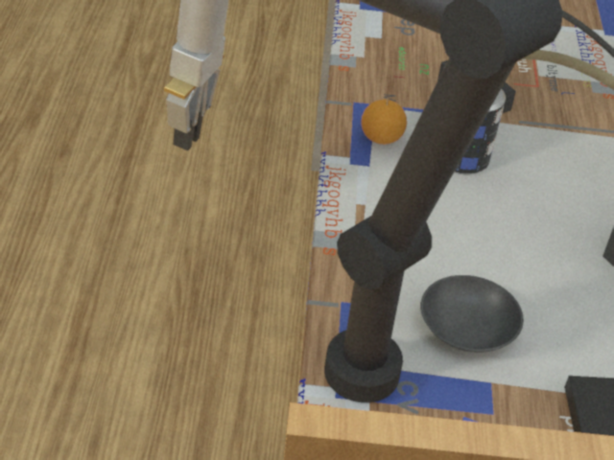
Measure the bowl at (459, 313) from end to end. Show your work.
Actual size ≈ 11.3 cm
Edges: (421, 313), (522, 313)
Size in the image = 522 − 421 = 101 px
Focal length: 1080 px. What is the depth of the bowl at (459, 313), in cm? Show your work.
Depth = focal length × actual size ÷ size in the image = 1080 × 11.3 ÷ 101 = 120.8 cm
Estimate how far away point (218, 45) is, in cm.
110.5
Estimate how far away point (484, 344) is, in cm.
119.0
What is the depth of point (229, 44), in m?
2.957
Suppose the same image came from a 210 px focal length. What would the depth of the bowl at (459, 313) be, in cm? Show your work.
Depth = focal length × actual size ÷ size in the image = 210 × 11.3 ÷ 101 = 23.5 cm
